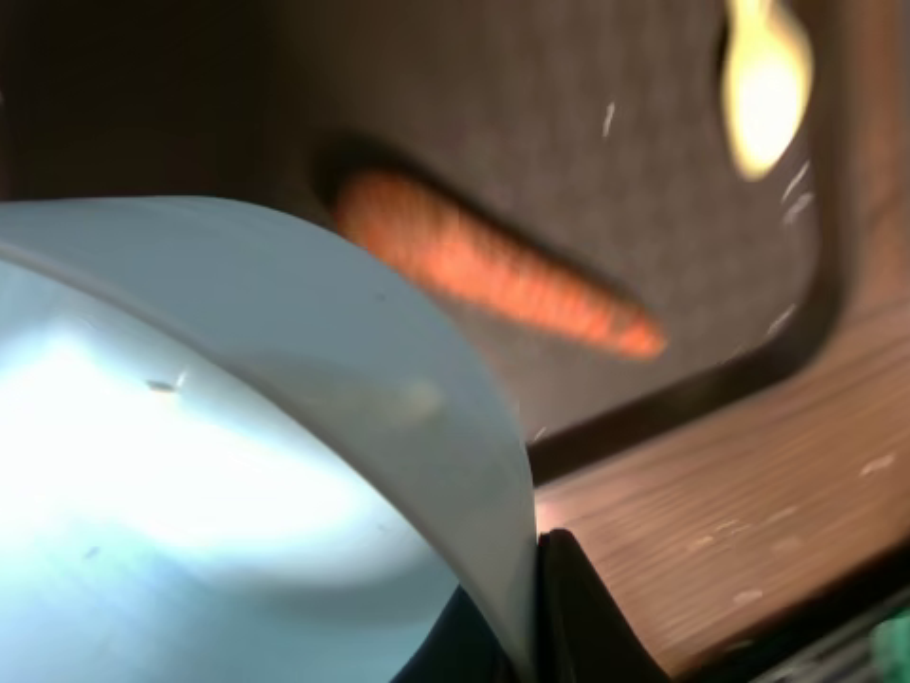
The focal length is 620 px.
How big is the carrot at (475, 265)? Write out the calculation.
Physical size ≈ 12.7 cm
Opposite edges: (342, 190), (639, 357)
Size in the image = √((639 - 342)² + (357 - 190)²) = 341 px
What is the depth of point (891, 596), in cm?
33.4
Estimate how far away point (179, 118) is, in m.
0.174
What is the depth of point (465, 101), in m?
0.198
